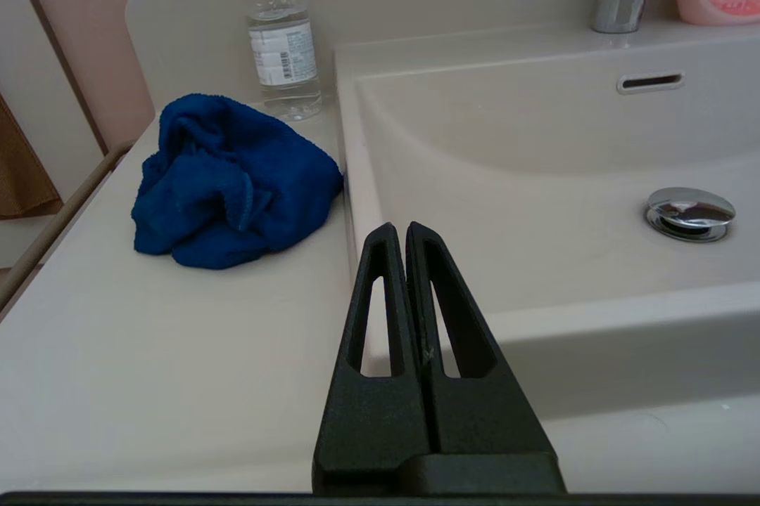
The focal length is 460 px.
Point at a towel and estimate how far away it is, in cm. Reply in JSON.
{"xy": [230, 183], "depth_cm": 26.7}
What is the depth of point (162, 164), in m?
0.321
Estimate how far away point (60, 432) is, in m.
0.223
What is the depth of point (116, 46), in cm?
53.1
